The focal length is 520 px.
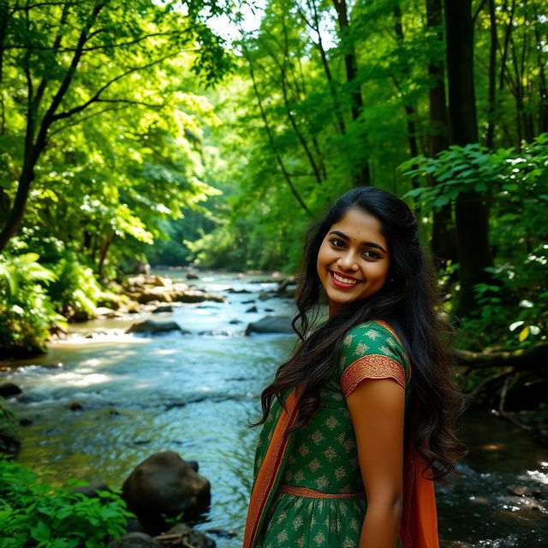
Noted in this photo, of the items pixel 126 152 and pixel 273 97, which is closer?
pixel 126 152

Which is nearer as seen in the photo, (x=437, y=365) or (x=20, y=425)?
(x=437, y=365)

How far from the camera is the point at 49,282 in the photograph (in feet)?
47.1

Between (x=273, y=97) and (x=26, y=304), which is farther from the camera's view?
(x=273, y=97)

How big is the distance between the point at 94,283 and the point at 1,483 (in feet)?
45.2

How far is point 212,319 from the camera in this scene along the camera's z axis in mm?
16578

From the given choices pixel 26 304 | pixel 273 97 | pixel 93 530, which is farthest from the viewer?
pixel 273 97

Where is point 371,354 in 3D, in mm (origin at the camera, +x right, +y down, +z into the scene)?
(229, 190, 1227)

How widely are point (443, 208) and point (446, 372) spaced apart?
8107 mm

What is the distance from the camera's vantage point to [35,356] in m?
10.4

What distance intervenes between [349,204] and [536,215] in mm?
4683

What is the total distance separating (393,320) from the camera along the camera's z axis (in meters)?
1.44

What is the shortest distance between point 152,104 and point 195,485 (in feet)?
17.7

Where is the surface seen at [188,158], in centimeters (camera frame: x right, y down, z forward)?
(-335, -452, 2047)

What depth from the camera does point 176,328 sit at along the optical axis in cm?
1406

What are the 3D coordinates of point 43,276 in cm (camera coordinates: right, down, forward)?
(-491, 6, 1109)

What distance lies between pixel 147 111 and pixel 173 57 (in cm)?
129

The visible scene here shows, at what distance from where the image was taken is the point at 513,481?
180 inches

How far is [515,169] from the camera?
12.7ft

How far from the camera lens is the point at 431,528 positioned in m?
1.41

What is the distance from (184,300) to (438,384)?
2037 cm

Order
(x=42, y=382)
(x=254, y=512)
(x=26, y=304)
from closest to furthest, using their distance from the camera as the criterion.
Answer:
(x=254, y=512)
(x=42, y=382)
(x=26, y=304)

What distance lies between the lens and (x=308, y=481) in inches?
54.1
